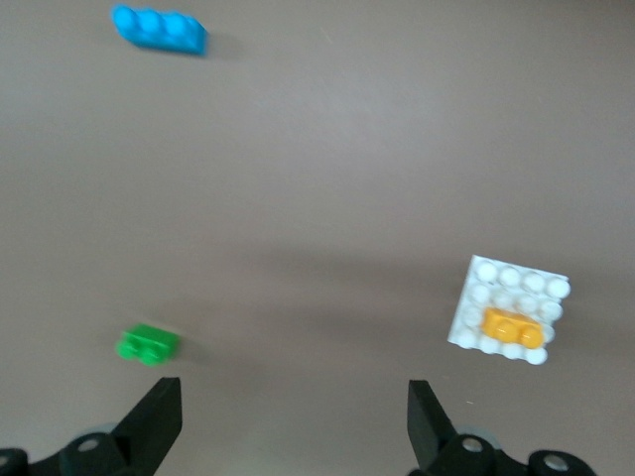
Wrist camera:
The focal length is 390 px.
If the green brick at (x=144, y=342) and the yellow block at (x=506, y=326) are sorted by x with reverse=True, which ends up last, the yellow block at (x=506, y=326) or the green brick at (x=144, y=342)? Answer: The green brick
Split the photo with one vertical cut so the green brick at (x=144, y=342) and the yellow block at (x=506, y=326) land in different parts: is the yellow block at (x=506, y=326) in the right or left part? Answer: Right
